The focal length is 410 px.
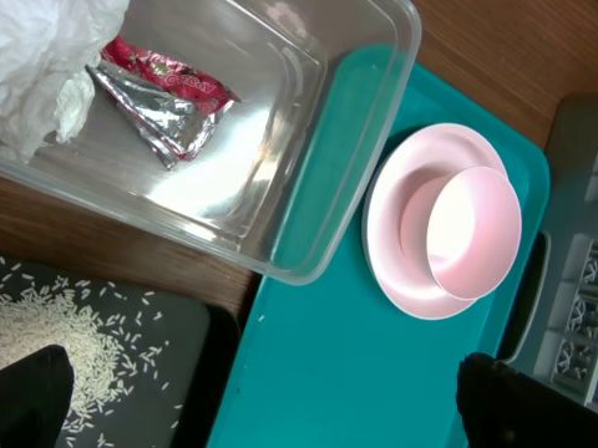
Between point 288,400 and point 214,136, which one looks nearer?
point 214,136

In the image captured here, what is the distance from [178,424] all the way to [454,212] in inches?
12.60

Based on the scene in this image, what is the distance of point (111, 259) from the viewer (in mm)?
281

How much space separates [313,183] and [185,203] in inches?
3.93

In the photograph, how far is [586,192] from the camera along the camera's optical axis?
1.473 ft

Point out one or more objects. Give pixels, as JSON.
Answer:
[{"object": "clear tub", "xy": [242, 154]}]

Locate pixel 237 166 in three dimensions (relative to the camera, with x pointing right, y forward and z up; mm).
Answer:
(-49, 314, 45)

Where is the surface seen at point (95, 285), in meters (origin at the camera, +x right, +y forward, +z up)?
(-0.144, 0.273, -0.043)

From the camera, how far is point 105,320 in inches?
10.97

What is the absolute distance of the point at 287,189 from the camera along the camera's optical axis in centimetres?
33.3

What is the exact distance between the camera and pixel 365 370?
0.395 meters

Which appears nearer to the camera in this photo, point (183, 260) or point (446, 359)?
point (183, 260)

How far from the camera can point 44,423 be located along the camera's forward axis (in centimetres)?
8.0

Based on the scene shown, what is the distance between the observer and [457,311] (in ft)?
1.356

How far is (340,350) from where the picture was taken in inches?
14.93

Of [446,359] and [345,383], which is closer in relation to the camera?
[345,383]

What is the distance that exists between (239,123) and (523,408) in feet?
0.904

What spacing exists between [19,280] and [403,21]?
11.65 inches
